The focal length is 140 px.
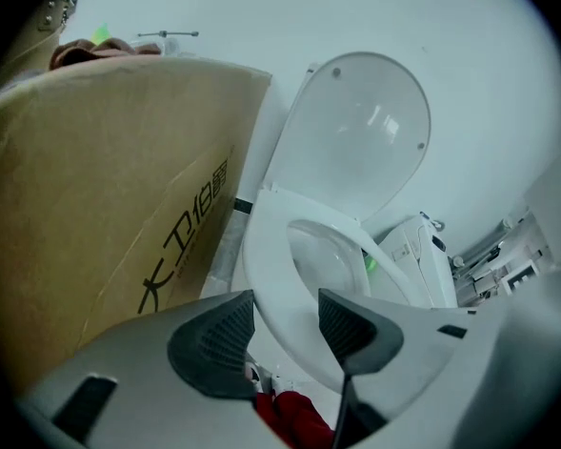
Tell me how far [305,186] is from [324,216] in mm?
97

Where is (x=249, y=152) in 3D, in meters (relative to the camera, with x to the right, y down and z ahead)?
(-0.132, -0.299, 0.551)

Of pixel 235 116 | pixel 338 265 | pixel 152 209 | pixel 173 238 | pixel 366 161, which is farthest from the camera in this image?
pixel 338 265

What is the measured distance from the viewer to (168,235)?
6.71 inches

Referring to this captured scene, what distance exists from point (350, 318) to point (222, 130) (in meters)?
0.305

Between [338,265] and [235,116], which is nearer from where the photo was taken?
[235,116]

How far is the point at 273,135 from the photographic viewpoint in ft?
1.616

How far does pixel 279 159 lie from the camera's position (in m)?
0.315

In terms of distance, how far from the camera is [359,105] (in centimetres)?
21.6

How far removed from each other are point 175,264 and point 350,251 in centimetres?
41.6

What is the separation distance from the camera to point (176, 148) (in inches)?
4.94

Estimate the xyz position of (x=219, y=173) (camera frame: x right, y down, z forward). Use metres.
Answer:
(-0.140, -0.117, 0.305)

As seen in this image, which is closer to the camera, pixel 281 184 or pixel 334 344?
pixel 334 344

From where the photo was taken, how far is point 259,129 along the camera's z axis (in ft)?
1.565

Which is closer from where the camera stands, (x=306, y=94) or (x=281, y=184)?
(x=306, y=94)

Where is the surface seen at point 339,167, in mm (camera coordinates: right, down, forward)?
(142, -139, 318)

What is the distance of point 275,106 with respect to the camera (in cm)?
41.1

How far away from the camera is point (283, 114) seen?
0.432 meters

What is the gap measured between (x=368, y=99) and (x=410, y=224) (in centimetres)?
77.3

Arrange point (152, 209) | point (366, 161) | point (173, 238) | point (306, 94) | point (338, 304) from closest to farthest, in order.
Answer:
point (338, 304) < point (152, 209) < point (173, 238) < point (306, 94) < point (366, 161)

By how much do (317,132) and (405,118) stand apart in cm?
21.1

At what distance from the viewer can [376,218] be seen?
30.16 inches

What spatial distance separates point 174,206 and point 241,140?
0.993 feet
